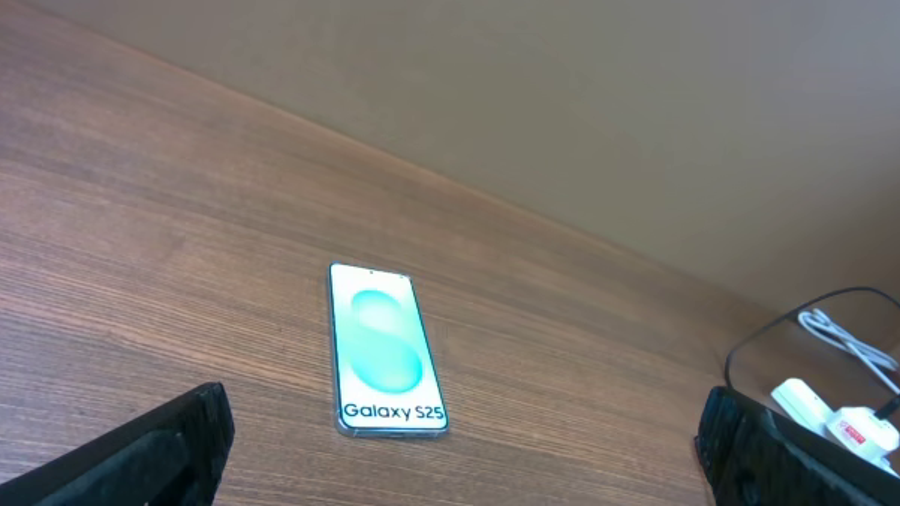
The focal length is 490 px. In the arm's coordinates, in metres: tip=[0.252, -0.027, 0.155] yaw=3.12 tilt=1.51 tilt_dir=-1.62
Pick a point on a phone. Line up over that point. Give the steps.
Phone: at (385, 348)
Where the gripper would land: below the image
Error right in the image ≈ 0.015 m
Error up in the image ≈ 0.186 m
Image right, in the arm's axes = (cos(yaw), sin(yaw)) = (cos(3.12), sin(3.12)) = (-1.000, 0.022)
Image up, in the arm's axes = (-sin(yaw), cos(yaw)) = (-0.022, -1.000)
Move = error right × image right + error up × image up = 0.015 × (-1.000, 0.022) + 0.186 × (-0.022, -1.000) = (-0.019, -0.186) m
Goal = tip + move = (0.252, -0.027) + (-0.019, -0.186) = (0.233, -0.213) m
Length of the move = √((-0.019)² + (-0.186)²) = 0.187 m
Lined up to begin with (within 0.02 m)? 0.187 ≥ 0.02, so no
